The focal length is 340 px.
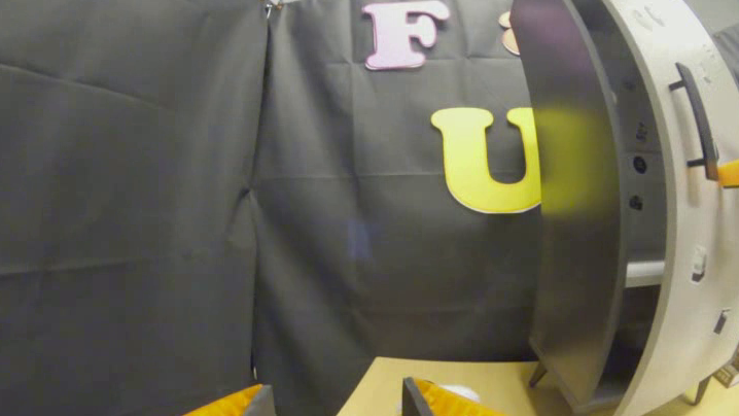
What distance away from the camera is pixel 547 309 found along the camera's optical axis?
606 millimetres

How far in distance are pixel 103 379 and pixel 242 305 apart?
50.0 cm

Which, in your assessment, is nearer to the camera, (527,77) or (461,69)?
(527,77)

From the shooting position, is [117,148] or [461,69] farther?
[461,69]

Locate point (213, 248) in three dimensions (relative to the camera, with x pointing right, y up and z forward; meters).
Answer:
(-0.420, -0.123, 0.813)

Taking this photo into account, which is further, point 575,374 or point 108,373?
point 108,373

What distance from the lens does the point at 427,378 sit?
2.431ft

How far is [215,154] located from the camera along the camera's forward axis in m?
0.848

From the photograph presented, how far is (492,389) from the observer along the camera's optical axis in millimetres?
645

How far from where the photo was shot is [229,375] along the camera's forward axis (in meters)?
0.787

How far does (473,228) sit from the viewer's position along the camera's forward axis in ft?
2.924

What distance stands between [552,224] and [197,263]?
0.848 meters

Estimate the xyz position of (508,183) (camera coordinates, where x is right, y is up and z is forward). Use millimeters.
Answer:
(395, 80, 871)

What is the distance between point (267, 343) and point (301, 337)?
5.18 inches

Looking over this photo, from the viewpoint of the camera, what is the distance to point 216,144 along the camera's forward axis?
85.7cm

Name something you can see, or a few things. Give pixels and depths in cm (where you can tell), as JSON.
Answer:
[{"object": "dark handle", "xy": [701, 120]}, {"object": "small white bottle", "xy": [463, 392]}, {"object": "grey cabinet", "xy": [571, 206], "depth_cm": 51.2}]

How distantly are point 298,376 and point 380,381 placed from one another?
0.402 m

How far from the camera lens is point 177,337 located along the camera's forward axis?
650mm
